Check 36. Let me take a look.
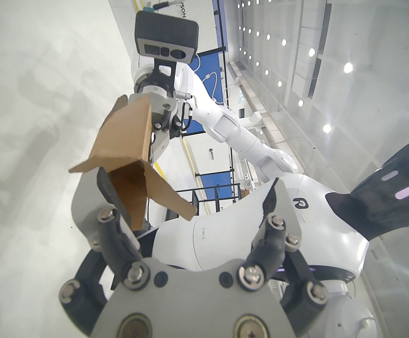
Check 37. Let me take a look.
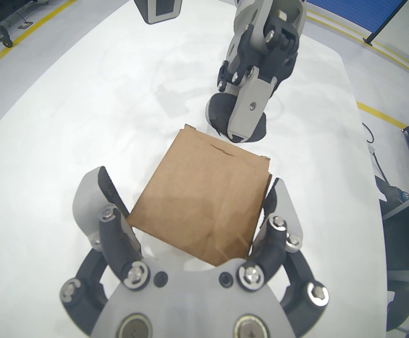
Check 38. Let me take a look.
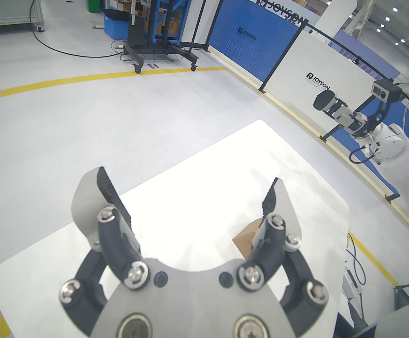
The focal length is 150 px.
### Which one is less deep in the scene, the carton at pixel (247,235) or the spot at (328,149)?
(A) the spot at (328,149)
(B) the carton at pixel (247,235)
B

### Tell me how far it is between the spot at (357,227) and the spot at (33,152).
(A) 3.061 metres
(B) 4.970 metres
A

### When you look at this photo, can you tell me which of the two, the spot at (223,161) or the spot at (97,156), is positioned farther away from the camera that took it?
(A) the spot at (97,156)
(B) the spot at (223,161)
A

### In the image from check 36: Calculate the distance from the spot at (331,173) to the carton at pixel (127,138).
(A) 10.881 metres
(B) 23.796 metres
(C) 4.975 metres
C

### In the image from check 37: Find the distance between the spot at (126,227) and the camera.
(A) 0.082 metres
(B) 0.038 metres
A

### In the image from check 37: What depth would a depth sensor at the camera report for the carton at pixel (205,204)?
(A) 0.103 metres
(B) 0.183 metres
A

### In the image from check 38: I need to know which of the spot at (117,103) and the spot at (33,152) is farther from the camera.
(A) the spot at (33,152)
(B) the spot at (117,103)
B

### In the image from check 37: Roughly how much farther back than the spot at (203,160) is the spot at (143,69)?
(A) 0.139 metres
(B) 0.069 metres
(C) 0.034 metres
A

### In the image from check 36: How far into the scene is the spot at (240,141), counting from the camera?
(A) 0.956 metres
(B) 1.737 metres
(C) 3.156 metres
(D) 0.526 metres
D

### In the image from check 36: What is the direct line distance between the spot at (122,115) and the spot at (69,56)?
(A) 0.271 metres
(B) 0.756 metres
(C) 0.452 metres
A

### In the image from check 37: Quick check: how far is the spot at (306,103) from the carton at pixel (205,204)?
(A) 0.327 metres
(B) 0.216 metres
A

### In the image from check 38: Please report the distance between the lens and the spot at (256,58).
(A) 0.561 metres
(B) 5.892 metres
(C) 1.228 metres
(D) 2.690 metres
D

